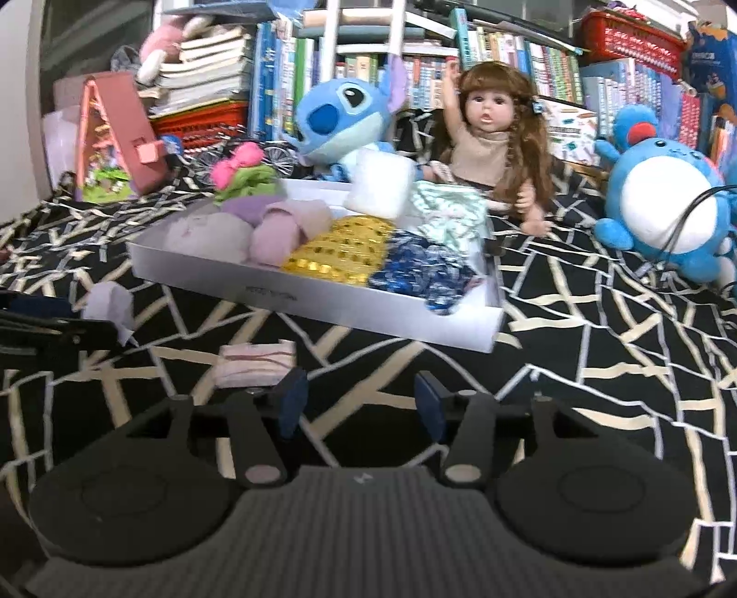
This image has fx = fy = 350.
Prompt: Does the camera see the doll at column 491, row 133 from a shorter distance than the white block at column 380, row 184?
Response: no

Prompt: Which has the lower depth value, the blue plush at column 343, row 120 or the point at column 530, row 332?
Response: the point at column 530, row 332

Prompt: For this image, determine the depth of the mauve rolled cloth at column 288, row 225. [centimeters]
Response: 26.9cm

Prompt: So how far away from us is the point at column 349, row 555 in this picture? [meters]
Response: 0.041m

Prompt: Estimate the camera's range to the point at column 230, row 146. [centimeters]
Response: 52.7cm

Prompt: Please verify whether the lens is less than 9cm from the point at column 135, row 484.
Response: yes

